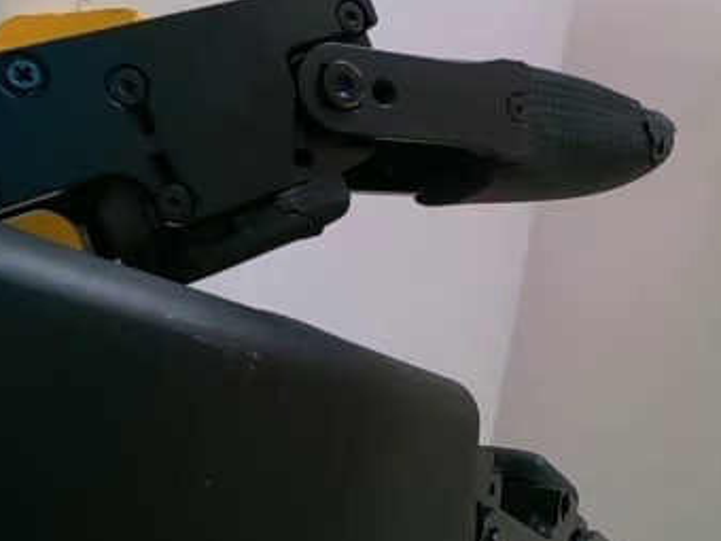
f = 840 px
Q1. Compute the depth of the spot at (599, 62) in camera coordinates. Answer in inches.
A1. 38.6in

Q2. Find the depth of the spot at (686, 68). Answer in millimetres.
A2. 945mm

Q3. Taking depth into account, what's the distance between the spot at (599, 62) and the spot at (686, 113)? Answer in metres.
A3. 0.124m

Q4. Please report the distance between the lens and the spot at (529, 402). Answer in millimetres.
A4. 841mm

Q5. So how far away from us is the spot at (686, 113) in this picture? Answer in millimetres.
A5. 923mm

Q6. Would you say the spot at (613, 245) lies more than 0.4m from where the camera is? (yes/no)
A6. Yes

